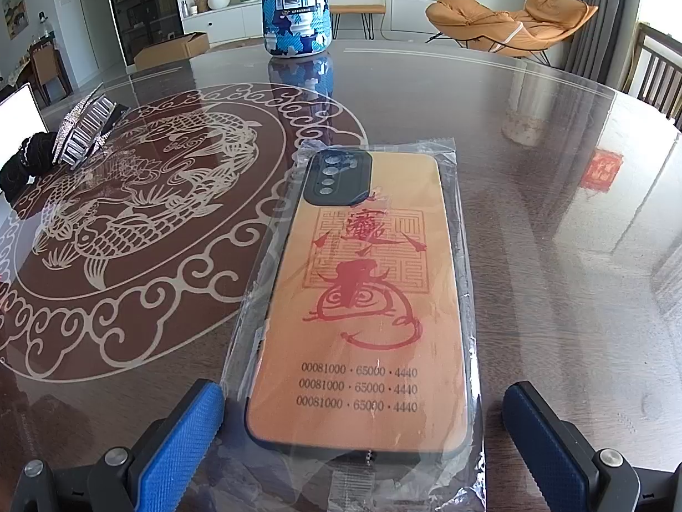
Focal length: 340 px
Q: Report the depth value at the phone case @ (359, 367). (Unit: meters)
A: 0.102 m.
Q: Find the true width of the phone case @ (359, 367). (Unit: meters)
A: 0.065 m.
